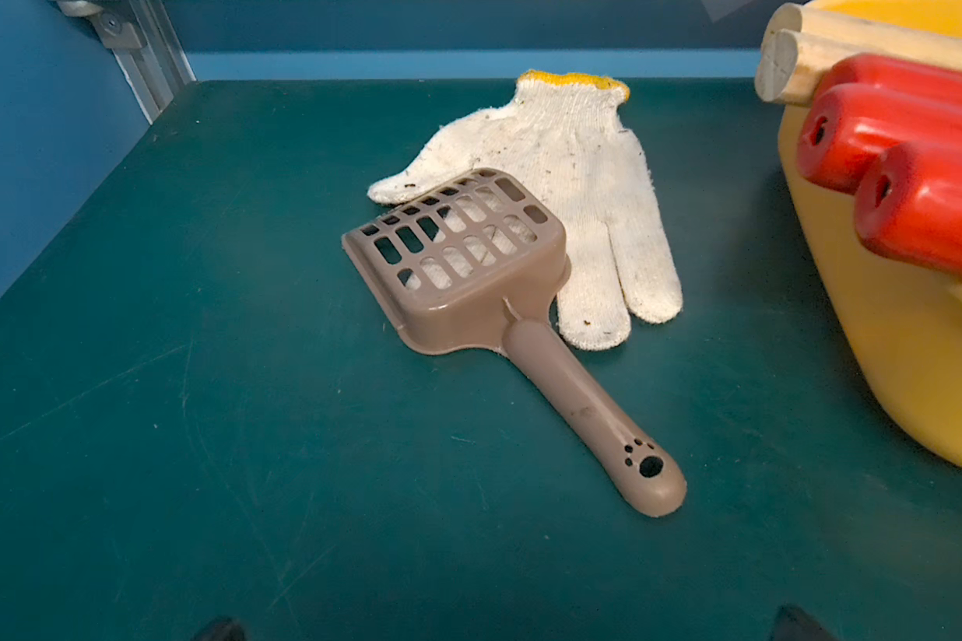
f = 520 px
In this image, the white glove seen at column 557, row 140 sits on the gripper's right.
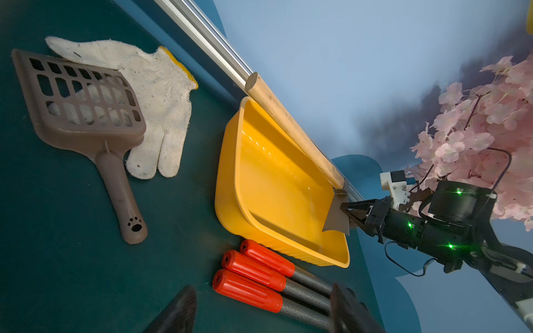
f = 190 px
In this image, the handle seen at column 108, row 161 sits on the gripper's left.
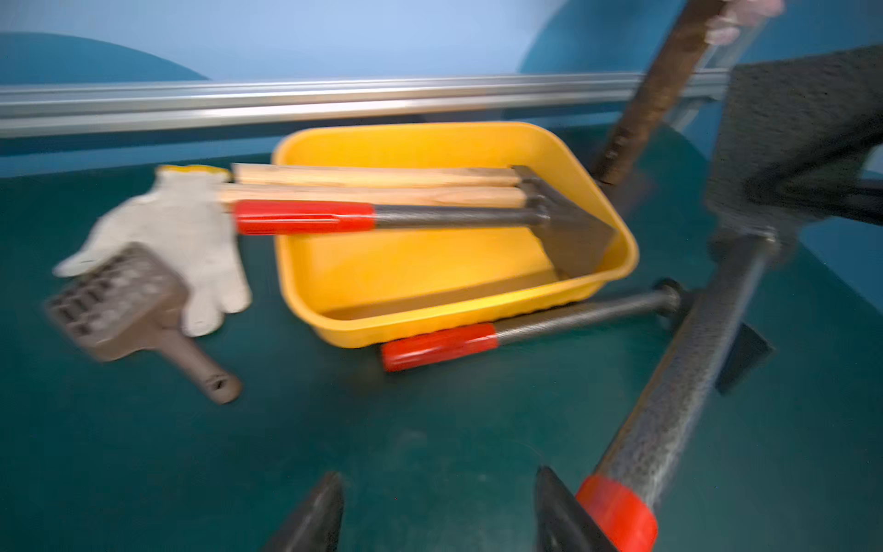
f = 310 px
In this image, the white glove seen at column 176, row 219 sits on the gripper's left.
